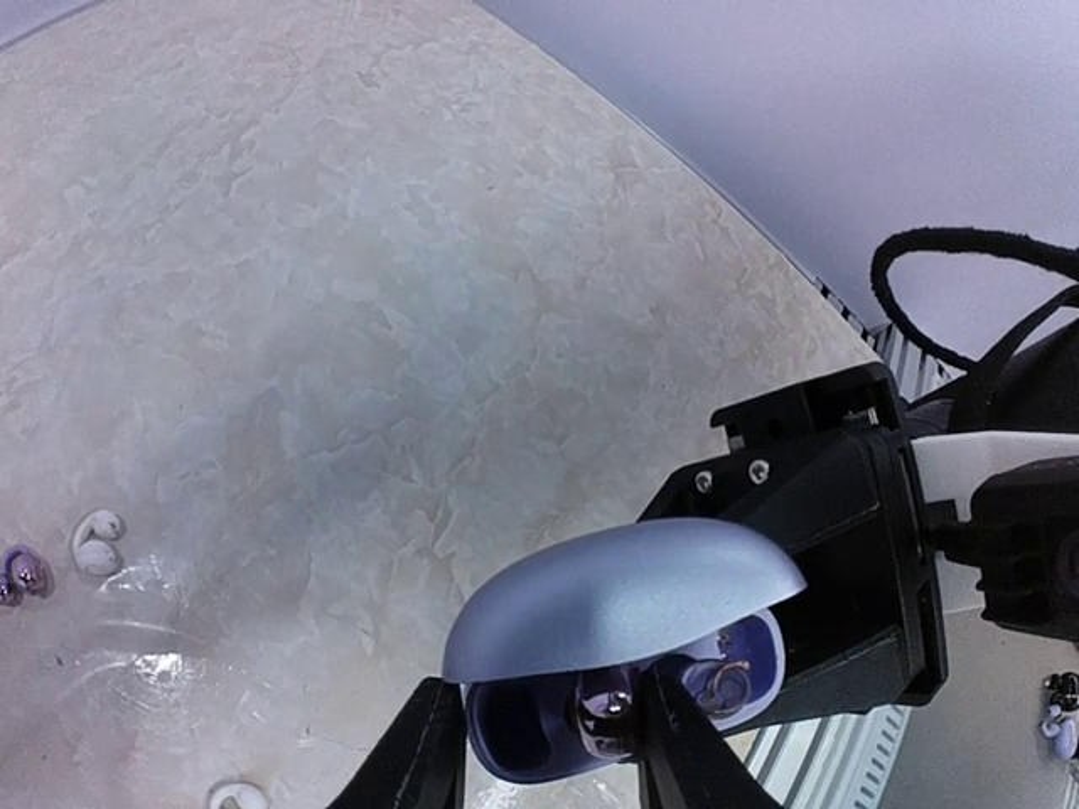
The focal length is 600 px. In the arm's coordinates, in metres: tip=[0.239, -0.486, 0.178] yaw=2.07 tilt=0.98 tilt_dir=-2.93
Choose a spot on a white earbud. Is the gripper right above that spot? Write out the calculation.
White earbud: at (103, 526)
Going straight down, the gripper lands at: (548, 699)
Offset right in the picture: about -0.137 m
Offset up in the picture: about 0.052 m
Picture right, in the arm's axes = (cos(yaw), sin(yaw)) = (cos(2.07), sin(2.07)) = (-0.479, 0.878)
Picture up, in the arm's axes = (-sin(yaw), cos(yaw)) = (-0.878, -0.479)
Move = offset right * picture right + offset up * picture up = -0.137 * (-0.479, 0.878) + 0.052 * (-0.878, -0.479) = (0.020, -0.145) m
Target = tip + move = (0.239, -0.486) + (0.020, -0.145) = (0.259, -0.631) m
Length of the move = sqrt(0.020^2 + (-0.145)^2) = 0.146 m
Lined up (within 0.02 m)? 0.146 >= 0.02, so no
